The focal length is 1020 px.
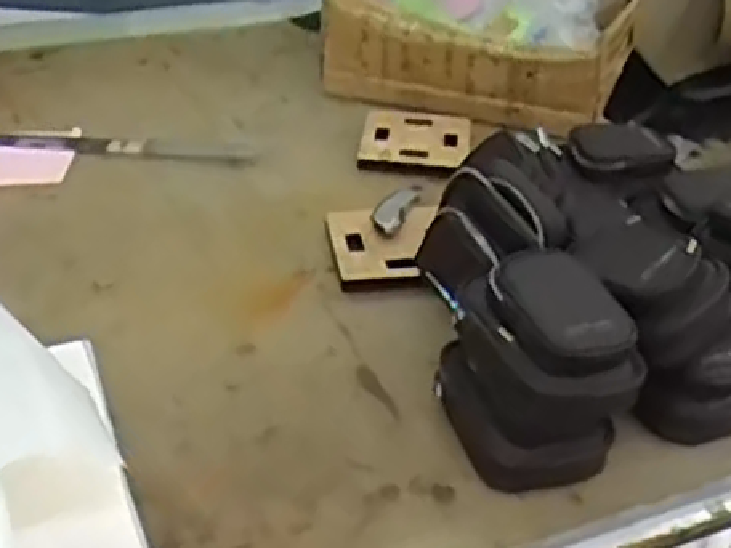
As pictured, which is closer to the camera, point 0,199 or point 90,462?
point 90,462

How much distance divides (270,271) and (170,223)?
0.515 ft

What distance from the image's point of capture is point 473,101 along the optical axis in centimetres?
149.2

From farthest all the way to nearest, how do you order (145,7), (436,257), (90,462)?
(145,7), (436,257), (90,462)

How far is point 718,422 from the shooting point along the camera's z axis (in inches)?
38.11

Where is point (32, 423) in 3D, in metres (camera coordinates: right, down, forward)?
(-0.282, 0.127, 0.869)

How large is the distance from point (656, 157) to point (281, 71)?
0.618m

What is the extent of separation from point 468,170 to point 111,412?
1.389ft

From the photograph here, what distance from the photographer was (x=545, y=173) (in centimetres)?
115.6

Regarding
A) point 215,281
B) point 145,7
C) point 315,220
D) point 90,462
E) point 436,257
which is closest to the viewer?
point 90,462

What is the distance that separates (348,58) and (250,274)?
49.1cm

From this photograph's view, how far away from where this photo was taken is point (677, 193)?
124.5 centimetres

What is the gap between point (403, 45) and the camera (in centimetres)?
150.0

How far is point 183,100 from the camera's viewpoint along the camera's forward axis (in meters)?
1.556

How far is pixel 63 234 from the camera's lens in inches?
47.68

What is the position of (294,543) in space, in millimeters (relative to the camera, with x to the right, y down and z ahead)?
(-60, 227, 855)

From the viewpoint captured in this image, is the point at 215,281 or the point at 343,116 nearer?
the point at 215,281

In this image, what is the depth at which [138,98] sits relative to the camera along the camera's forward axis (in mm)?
1558

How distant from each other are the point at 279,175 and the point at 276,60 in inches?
13.69

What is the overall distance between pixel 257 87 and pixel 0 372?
0.751 m

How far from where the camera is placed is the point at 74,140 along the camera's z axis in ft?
4.717

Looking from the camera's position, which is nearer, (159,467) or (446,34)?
(159,467)

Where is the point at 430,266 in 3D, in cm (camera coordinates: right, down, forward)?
(6.9, -0.8, 108.3)
